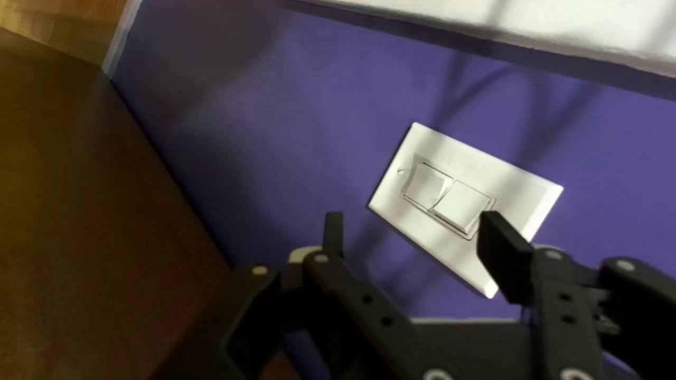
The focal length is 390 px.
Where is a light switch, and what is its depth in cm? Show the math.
Position in the image: (506, 179)
Edge pixels: (427, 252), (489, 154)
Size in the image = √((489 - 427)² + (252 - 154)²) = 116 px
Physical size ≈ 7.8 cm
Depth = focal length · physical size / size in the image = 390 · 7.8 / 116 = 26.2 cm
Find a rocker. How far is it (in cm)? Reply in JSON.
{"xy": [461, 206], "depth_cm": 25.7}
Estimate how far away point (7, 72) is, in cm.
65.9
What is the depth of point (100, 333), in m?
0.270
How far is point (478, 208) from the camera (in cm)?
25.0
